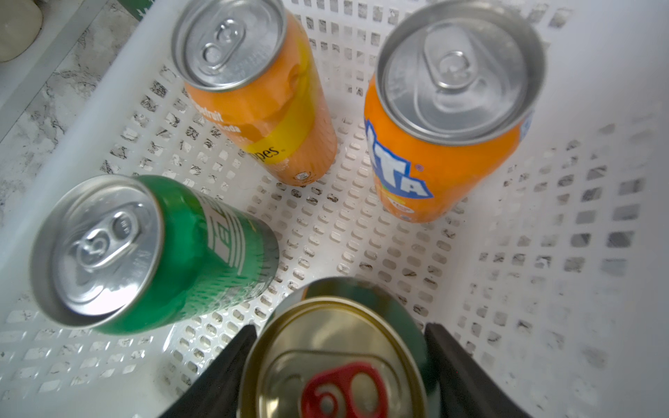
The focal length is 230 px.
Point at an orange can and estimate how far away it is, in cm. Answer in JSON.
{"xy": [240, 44], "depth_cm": 9.6}
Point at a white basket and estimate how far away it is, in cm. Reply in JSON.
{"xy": [533, 270], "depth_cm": 12.3}
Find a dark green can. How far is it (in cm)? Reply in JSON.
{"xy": [147, 256], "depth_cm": 8.6}
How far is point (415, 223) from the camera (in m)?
0.182
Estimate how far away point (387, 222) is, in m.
0.188
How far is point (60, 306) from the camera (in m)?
0.085
